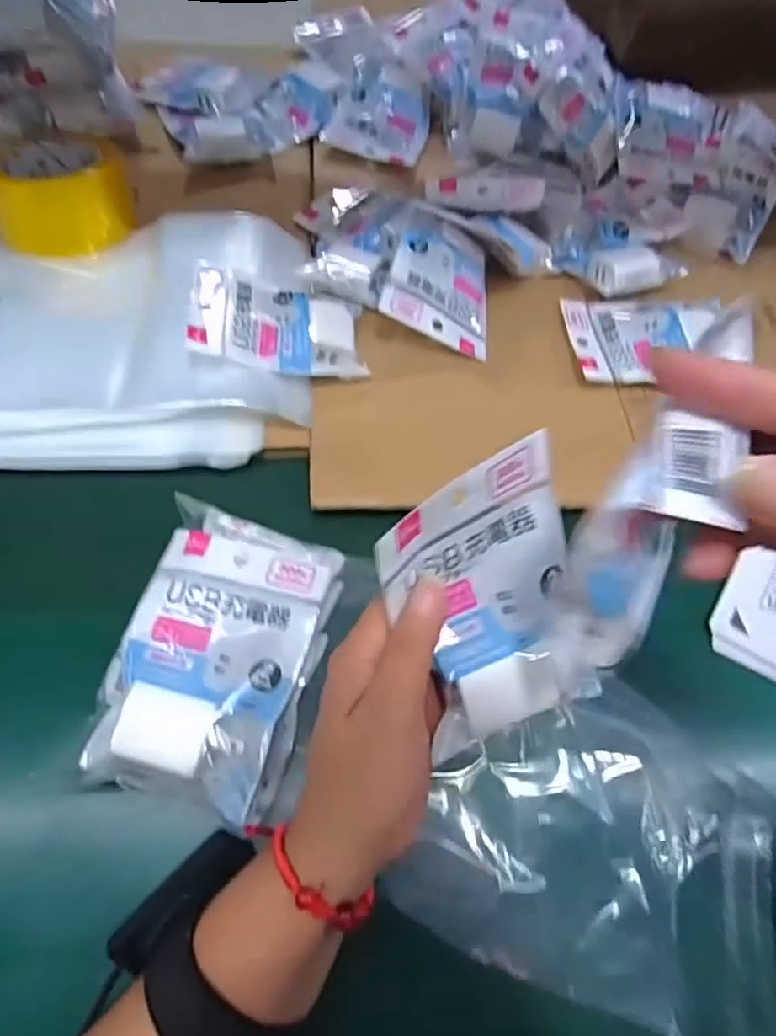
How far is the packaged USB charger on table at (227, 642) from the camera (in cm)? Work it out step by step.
Edges: (227, 513), (136, 788)
Real size ≈ 15.7 cm
Size in the image = sqrt((227 - 136)^2 + (788 - 513)^2) = 290 px
Focal length ≈ 630 px
Depth = focal length * real size / size in the image = 630 * 15.7 / 290 = 34.1 cm
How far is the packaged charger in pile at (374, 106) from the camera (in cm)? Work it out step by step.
Edges: (403, 67), (361, 158)
Real size ≈ 10.3 cm
Size in the image = sqrt((403 - 361)^2 + (158 - 67)^2) = 100 px
Depth = focal length * real size / size in the image = 630 * 10.3 / 100 = 64.9 cm
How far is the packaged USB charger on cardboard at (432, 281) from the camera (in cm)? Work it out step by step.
Edges: (414, 203), (483, 361)
Real size ≈ 14.2 cm
Size in the image = sqrt((483 - 414)^2 + (361 - 203)^2) = 172 px
Depth = focal length * real size / size in the image = 630 * 14.2 / 172 = 52.0 cm
